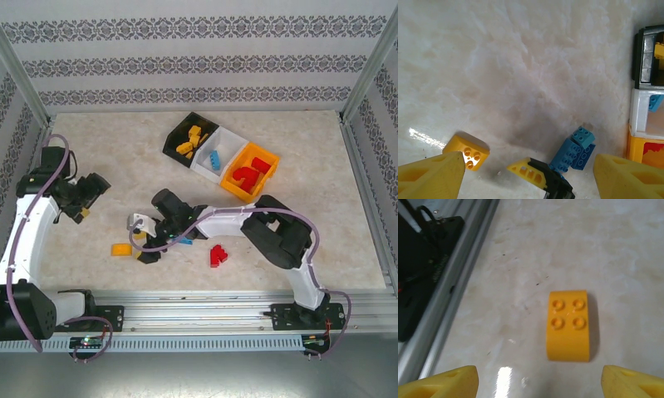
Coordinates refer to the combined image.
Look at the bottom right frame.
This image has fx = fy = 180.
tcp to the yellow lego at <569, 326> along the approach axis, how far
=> ~4.6 cm
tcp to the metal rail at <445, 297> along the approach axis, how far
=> ~12.1 cm
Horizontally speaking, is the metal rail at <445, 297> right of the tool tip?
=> no
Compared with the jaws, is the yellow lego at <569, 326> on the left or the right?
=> right
